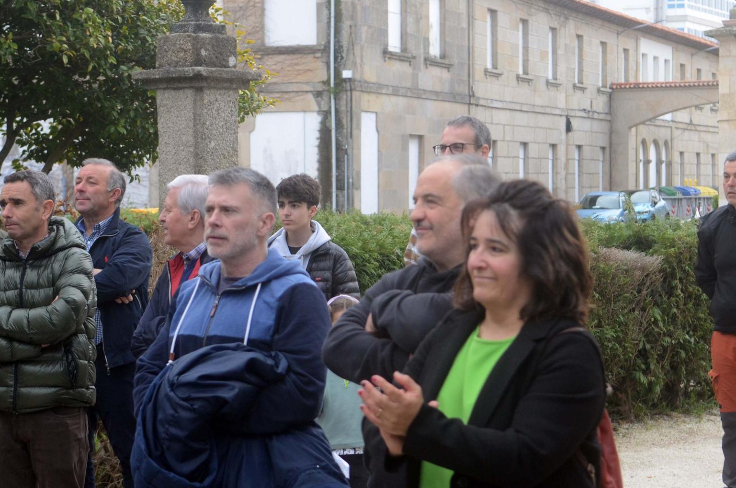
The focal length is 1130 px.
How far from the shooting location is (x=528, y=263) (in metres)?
2.79

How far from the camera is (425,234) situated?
3312mm

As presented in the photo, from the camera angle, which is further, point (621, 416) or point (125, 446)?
point (621, 416)

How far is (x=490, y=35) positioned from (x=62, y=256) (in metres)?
33.2

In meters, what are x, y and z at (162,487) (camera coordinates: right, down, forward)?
(-0.65, 0.77, 3.60)

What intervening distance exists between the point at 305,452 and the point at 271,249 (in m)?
0.81

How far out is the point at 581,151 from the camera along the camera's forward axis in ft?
144

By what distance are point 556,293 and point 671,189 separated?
42.4 meters

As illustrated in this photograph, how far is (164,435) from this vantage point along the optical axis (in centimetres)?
361

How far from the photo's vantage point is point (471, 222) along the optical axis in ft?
9.50

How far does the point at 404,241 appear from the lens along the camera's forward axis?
8.03m

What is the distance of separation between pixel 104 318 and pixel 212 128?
2.52m

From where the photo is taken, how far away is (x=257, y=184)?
157 inches

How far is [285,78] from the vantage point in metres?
30.8

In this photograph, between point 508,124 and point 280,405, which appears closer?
point 280,405

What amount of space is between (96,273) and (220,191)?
199 centimetres

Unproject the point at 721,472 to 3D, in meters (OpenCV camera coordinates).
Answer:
(2.52, 1.63, 8.01)

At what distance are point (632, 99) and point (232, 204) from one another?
43.5 m

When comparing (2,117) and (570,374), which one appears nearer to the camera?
(570,374)

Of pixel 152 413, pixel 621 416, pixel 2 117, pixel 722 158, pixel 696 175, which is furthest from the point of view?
pixel 696 175

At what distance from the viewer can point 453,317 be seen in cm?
299

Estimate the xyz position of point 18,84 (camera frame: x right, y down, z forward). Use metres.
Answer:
(-3.60, -1.64, 11.74)

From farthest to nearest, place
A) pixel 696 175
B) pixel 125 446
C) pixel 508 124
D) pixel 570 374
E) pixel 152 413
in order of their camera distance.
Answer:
1. pixel 696 175
2. pixel 508 124
3. pixel 125 446
4. pixel 152 413
5. pixel 570 374
